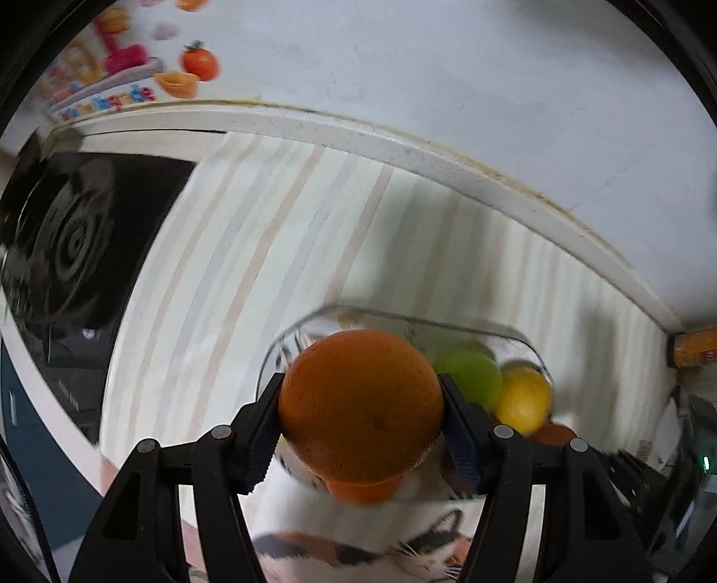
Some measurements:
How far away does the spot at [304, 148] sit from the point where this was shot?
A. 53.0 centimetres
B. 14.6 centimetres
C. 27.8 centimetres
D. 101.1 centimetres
C.

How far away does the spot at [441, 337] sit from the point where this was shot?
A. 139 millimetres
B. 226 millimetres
B.

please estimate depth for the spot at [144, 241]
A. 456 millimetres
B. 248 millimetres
B.

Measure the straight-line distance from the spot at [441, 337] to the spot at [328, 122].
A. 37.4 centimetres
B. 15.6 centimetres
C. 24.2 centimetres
C.

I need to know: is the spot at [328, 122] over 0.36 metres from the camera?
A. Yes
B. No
B.

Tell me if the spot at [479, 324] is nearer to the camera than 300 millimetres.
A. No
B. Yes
B.

